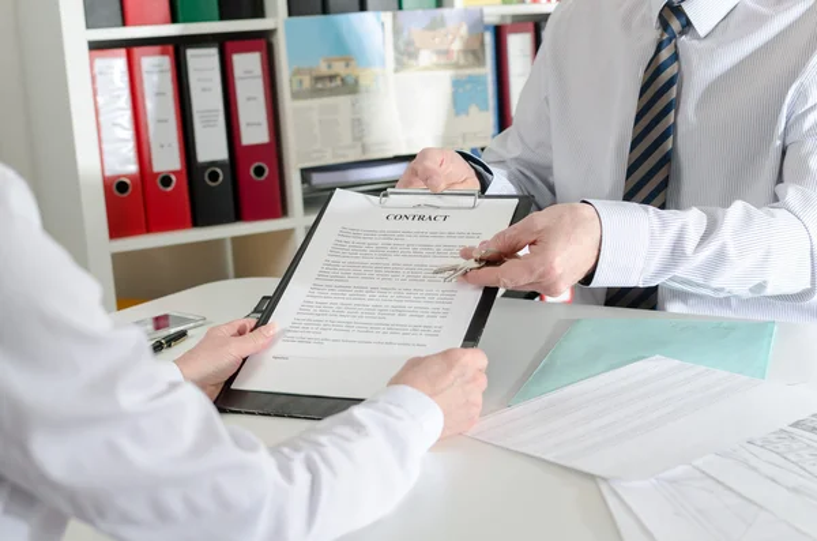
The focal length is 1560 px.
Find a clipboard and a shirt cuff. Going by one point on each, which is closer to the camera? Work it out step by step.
Clipboard: at (335, 402), depth ≈ 159.6 cm
Shirt cuff: at (621, 244), depth ≈ 178.2 cm
Comparison: 159.6 < 178.2
Closer to the camera: clipboard
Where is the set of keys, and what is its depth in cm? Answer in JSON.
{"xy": [465, 267], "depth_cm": 171.1}
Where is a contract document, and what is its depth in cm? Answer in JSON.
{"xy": [373, 293], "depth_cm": 171.4}
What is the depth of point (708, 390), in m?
1.597
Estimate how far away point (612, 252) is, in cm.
177.5
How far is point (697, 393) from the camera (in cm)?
159.2
